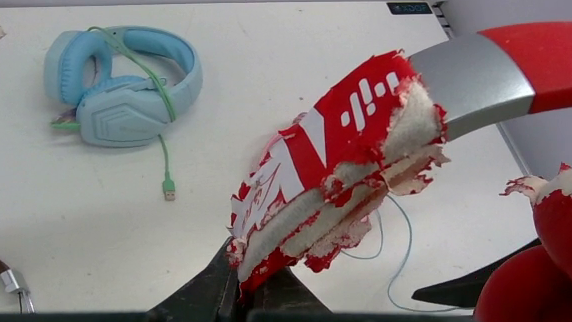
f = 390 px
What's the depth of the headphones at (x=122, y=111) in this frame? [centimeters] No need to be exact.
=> about 49 cm
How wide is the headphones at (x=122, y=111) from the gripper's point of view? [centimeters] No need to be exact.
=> about 20 cm
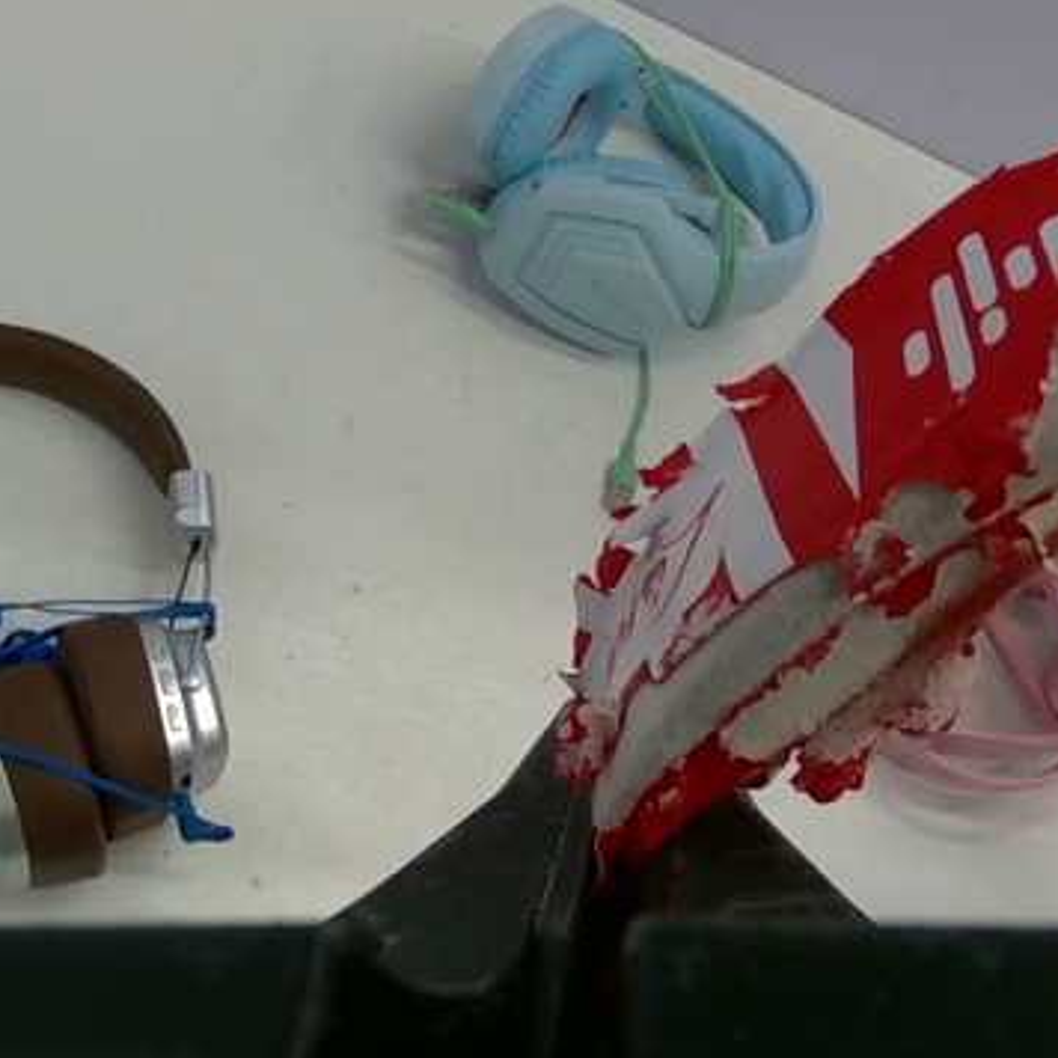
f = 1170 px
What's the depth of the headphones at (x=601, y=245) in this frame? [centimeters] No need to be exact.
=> about 56 cm
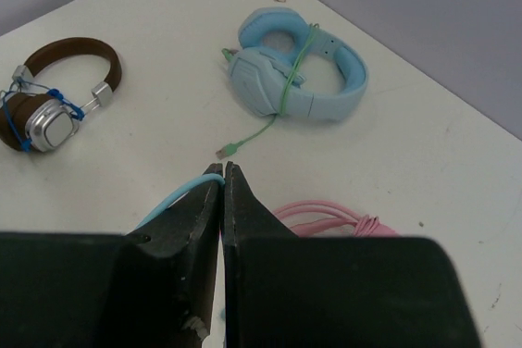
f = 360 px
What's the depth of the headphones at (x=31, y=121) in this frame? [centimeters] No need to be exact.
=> about 48 cm
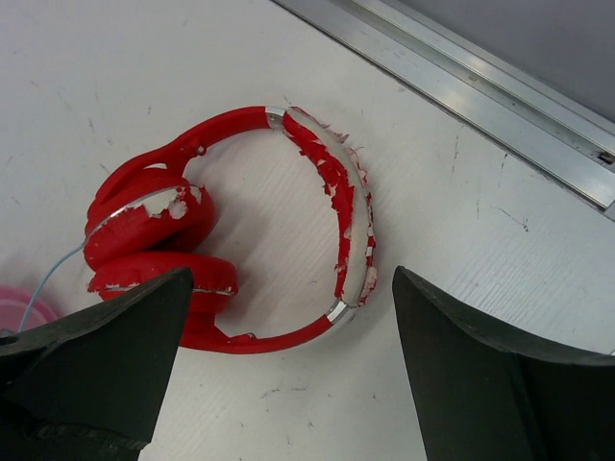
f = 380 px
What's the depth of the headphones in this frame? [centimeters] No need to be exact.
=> about 22 cm
